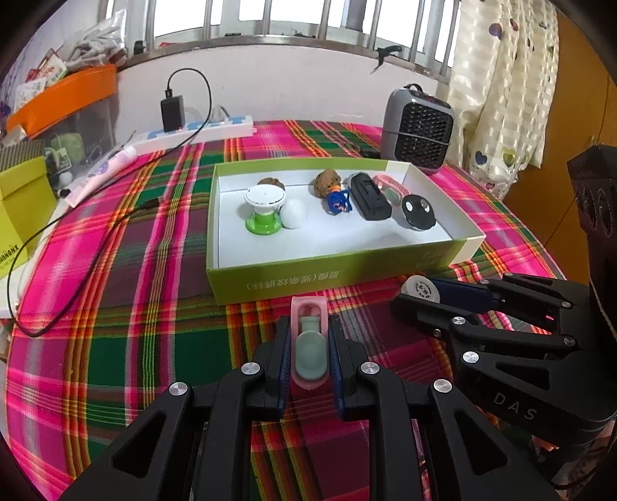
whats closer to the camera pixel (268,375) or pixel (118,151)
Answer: pixel (268,375)
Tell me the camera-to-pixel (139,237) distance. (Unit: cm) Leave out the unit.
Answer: 18
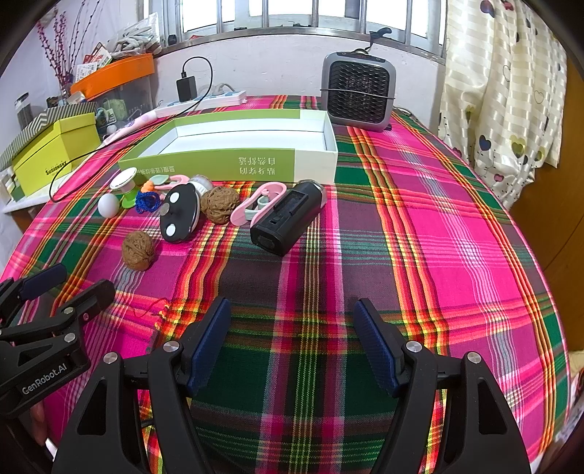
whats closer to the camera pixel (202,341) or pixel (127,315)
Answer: pixel (202,341)
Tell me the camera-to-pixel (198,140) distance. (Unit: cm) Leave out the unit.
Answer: 29
